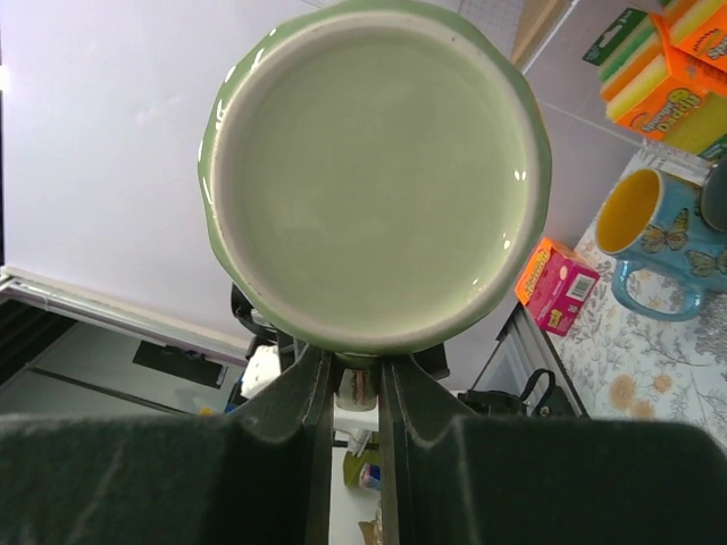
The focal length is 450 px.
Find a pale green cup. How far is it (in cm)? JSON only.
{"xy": [375, 150], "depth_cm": 9.4}
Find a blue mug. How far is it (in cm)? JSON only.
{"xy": [652, 227], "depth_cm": 37.2}
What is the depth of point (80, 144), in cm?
73.3
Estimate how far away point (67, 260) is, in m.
0.839
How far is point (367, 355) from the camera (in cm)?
10.8
